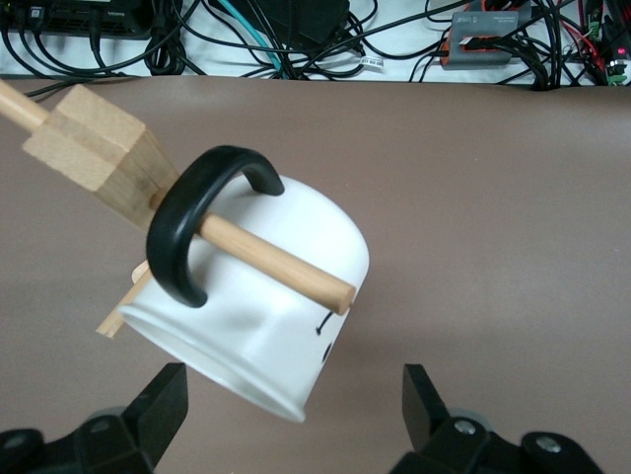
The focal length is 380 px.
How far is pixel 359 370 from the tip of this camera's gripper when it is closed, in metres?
0.282

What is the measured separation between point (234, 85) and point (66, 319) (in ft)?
1.123

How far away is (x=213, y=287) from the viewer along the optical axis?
0.139 meters

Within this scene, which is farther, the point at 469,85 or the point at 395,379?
the point at 469,85

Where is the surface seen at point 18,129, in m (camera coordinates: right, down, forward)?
(-0.363, -0.134, 0.457)

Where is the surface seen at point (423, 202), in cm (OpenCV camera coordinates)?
(13.2, -4.8, 48.2)

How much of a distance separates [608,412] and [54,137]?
57.8 centimetres

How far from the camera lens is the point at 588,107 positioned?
537mm

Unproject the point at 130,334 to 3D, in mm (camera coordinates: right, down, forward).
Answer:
(-206, 102, 416)

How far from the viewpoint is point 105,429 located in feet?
0.340

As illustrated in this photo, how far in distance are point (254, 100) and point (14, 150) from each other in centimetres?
29.3

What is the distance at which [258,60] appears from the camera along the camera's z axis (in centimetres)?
51.4

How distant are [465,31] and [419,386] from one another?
0.530 metres

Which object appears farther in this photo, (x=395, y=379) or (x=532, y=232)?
(x=532, y=232)

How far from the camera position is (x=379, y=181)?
484mm

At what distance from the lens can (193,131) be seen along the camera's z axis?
0.476 m

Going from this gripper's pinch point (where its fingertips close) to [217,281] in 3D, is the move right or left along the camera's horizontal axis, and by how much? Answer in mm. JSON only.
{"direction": "left", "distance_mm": 27}

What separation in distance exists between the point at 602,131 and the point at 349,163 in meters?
0.365

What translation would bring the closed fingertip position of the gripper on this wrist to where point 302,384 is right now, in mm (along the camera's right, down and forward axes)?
(4, -6, -14)

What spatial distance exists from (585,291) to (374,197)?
289 millimetres

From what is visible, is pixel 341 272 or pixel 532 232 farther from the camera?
pixel 532 232

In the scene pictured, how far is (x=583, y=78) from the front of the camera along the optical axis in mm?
553

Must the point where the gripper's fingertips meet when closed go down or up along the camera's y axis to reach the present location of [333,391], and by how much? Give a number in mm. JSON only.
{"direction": "down", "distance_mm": 103}

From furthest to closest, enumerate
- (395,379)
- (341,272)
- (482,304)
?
1. (482,304)
2. (395,379)
3. (341,272)

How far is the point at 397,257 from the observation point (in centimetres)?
46.3

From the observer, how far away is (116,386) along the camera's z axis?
1.321ft

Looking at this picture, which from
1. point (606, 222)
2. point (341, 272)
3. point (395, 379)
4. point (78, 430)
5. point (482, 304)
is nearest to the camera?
point (78, 430)
